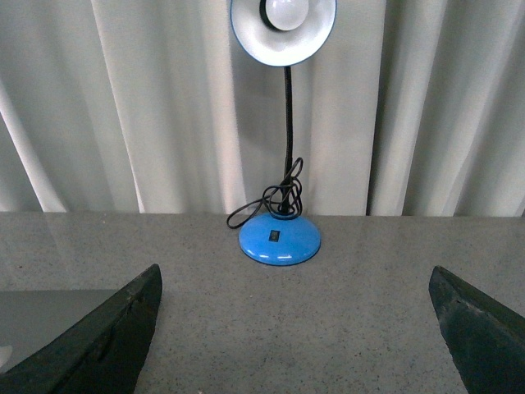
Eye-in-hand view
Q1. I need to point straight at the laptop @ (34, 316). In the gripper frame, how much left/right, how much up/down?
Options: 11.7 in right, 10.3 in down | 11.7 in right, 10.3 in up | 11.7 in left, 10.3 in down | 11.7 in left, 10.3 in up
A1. 11.7 in left, 10.3 in down

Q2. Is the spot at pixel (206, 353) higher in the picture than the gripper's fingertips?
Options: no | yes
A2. no

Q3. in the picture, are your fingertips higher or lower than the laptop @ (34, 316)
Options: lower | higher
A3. higher

